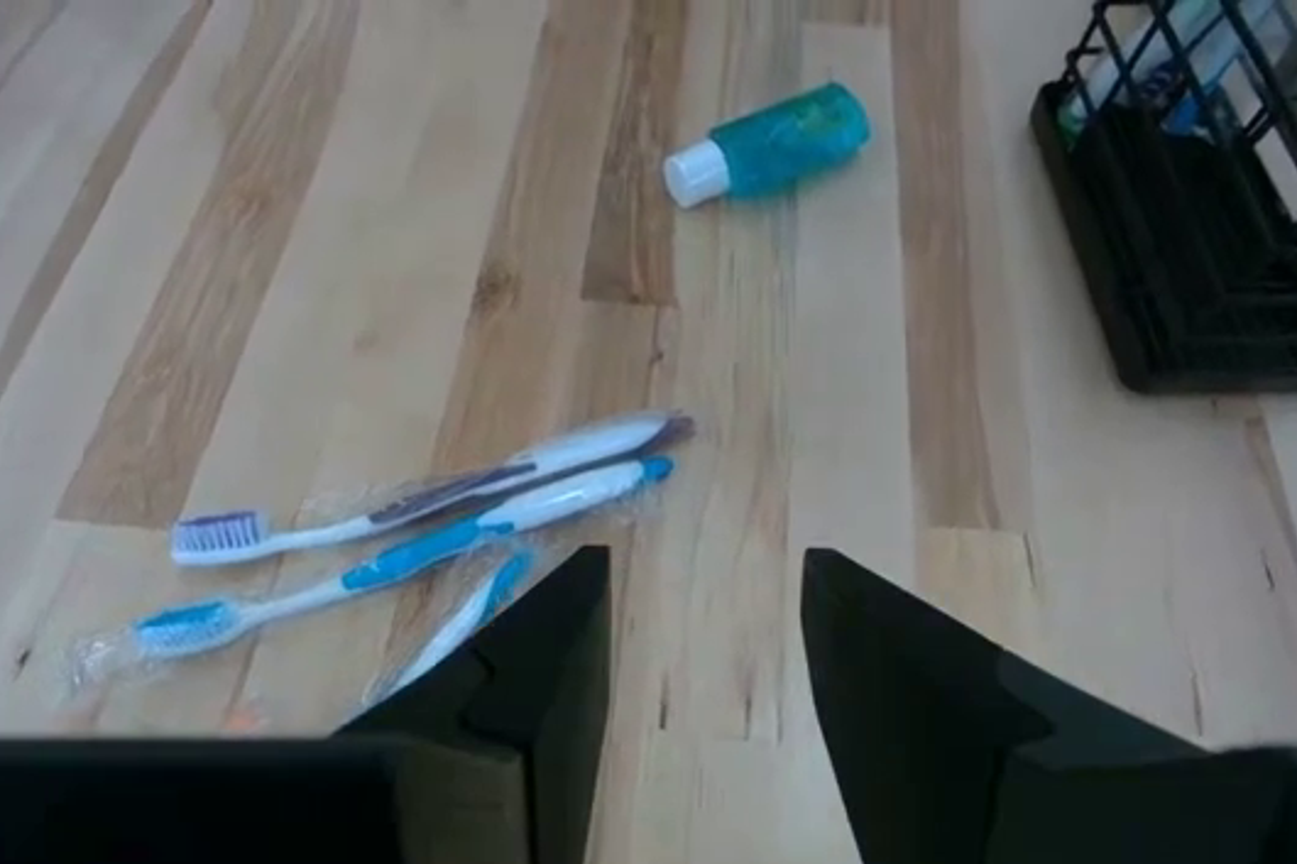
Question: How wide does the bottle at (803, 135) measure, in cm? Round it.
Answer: 3 centimetres

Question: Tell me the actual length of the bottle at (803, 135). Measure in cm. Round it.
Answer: 9 centimetres

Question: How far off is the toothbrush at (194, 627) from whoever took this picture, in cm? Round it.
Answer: 25 centimetres

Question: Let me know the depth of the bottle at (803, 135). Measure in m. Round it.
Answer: 0.34 metres

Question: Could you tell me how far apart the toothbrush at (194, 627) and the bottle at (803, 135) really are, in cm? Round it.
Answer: 30 centimetres

